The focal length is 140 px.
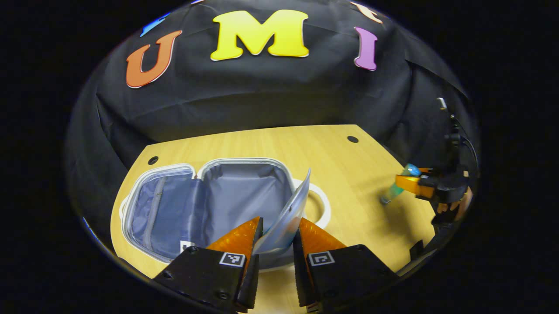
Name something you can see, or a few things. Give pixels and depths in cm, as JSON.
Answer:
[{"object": "wooden table", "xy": [270, 144], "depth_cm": 46.4}, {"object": "flat silvery sachet", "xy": [286, 218], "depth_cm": 10.0}, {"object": "open grey-lined white suitcase", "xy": [209, 205], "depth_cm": 25.6}]

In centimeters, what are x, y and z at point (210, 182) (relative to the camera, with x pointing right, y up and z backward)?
(-16.0, -6.3, -29.2)

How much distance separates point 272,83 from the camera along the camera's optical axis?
40.3 centimetres

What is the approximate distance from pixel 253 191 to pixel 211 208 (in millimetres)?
105

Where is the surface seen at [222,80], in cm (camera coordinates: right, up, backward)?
(-18.8, 29.1, -35.9)

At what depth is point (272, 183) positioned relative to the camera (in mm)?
311

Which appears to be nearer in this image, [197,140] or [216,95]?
[216,95]

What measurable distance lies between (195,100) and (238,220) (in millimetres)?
446

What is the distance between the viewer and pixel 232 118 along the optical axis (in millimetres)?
464

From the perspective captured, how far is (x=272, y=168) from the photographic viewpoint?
30.7cm

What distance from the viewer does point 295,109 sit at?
49.5cm

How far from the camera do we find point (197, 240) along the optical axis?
6.46 inches

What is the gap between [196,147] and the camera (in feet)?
1.444

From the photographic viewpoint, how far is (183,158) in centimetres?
39.3

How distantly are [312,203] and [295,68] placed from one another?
18.58 inches

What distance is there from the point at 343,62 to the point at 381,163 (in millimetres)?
466

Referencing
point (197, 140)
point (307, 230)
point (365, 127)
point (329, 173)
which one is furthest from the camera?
point (365, 127)

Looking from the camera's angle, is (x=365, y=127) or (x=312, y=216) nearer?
(x=312, y=216)
